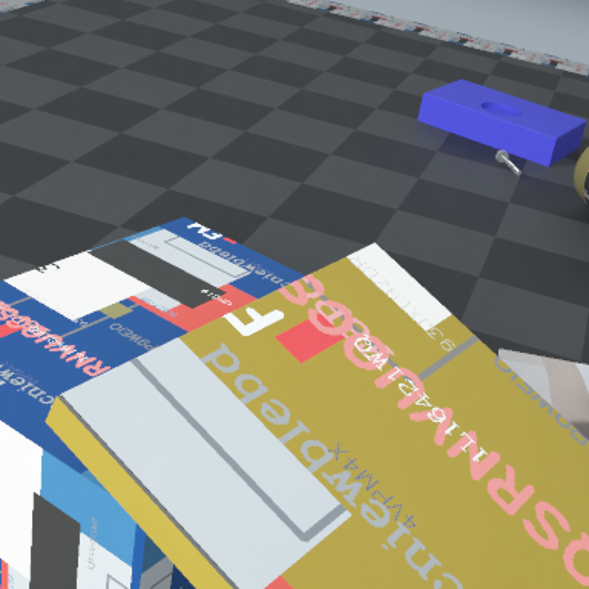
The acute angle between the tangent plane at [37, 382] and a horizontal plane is 0°.
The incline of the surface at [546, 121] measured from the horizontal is 0°.
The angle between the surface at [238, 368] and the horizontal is 20°.
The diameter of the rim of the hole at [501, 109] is 25 millimetres.
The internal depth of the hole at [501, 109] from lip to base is 3 millimetres.
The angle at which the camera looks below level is 28°.
